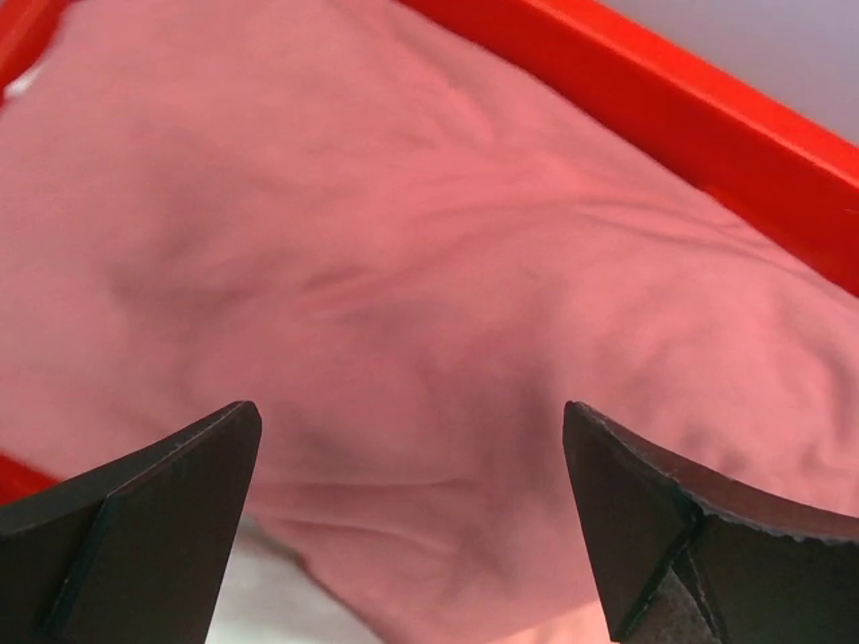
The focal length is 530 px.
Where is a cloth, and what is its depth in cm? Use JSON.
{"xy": [312, 208], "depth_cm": 18.9}
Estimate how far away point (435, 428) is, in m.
0.175
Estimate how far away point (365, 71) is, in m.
0.205
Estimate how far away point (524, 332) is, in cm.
17.5
